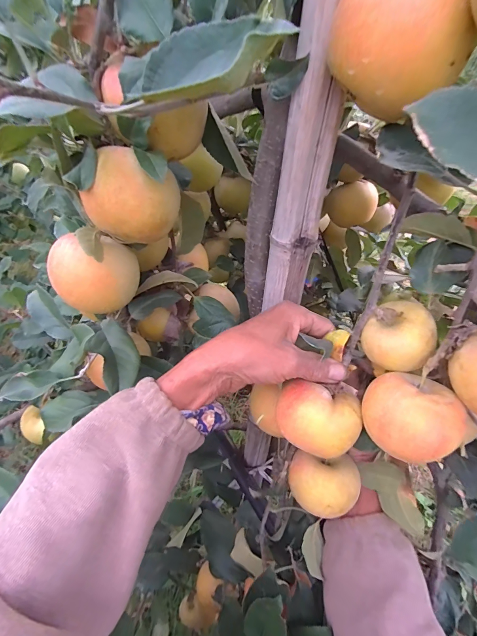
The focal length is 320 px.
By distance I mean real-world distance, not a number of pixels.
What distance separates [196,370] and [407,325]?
0.555ft

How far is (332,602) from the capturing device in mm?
314

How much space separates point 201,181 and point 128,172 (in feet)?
0.60

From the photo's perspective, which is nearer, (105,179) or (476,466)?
(105,179)

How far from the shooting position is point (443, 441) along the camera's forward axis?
218 millimetres

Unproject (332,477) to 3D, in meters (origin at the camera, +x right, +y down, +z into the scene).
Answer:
(0.090, 0.154, 0.304)

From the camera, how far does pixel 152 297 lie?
0.34 meters

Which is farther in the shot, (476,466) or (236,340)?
(476,466)

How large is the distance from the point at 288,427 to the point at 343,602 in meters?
0.19

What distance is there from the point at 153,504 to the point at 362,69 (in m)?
0.29

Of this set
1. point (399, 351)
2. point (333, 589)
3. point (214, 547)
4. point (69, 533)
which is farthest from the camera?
point (214, 547)

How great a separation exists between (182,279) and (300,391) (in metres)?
0.15

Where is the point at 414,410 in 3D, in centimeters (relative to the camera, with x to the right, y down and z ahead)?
(12.3, 6.5, 22.1)

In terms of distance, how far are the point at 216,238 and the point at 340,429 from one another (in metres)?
0.38

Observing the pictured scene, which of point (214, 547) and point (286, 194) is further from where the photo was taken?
point (214, 547)

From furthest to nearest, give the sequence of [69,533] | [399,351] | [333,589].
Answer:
[333,589] > [399,351] > [69,533]

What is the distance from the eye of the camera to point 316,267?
877 millimetres

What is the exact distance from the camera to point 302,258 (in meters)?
0.29

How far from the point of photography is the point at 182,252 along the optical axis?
37.8cm

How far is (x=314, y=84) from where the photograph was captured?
205mm

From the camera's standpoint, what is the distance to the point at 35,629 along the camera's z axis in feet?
0.60

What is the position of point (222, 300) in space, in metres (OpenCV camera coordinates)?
(-0.021, -0.023, 0.408)

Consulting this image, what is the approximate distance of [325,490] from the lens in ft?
0.99
